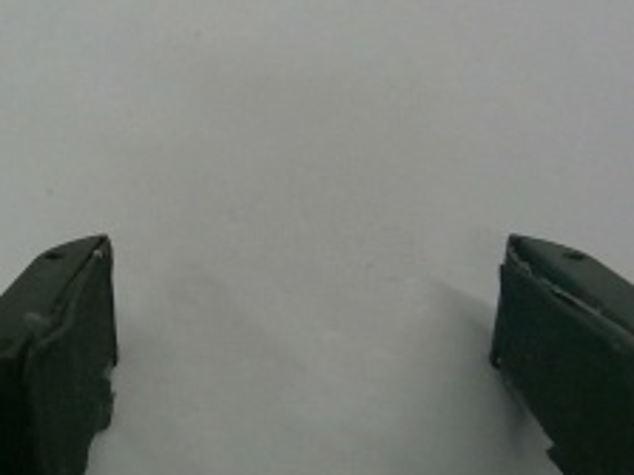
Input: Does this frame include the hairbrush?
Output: nope
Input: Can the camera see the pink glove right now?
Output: nope
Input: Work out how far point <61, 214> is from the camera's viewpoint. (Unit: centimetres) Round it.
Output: It's roughly 12 centimetres from the lens.
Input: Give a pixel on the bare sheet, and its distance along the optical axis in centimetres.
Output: <265, 89>, 14 centimetres
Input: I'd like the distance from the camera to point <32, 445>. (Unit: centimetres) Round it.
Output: Roughly 6 centimetres from the viewpoint.
